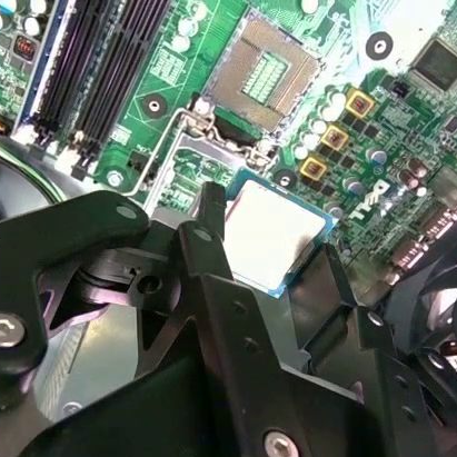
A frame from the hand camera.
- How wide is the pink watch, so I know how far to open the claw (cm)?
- This photo doesn't show any pink watch.
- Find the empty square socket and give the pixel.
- (265, 71)
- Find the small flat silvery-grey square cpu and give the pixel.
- (277, 227)
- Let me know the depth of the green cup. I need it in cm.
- There isn't a green cup in this view.
